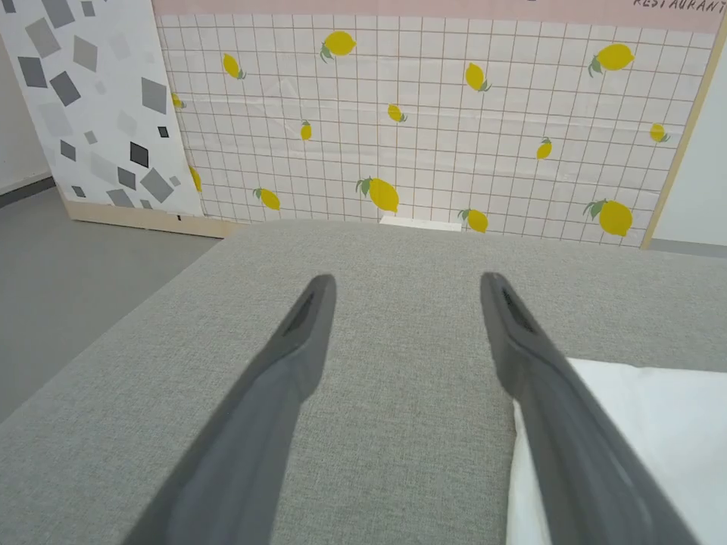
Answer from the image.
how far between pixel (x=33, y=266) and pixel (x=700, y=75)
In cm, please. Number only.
180.4
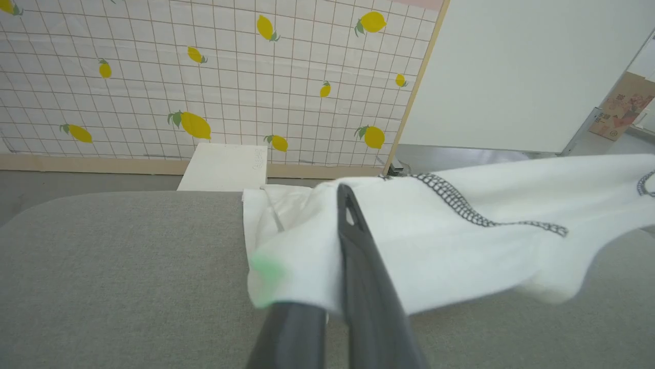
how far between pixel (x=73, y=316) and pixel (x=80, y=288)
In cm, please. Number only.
3.0
